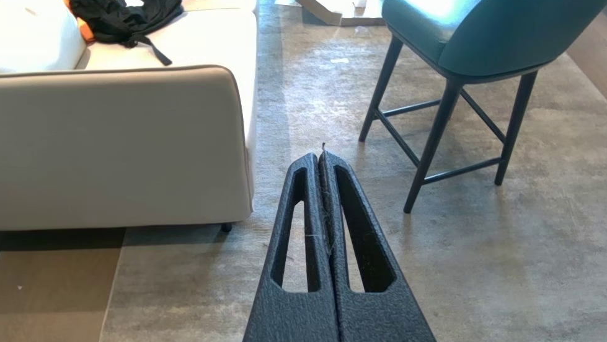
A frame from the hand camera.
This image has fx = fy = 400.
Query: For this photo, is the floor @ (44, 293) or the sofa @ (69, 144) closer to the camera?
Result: the sofa
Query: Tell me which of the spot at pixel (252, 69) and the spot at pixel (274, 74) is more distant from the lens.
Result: the spot at pixel (274, 74)
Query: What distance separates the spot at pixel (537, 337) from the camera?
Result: 3.7 feet
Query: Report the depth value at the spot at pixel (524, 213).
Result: 4.6 feet
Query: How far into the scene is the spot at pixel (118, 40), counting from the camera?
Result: 4.2 feet
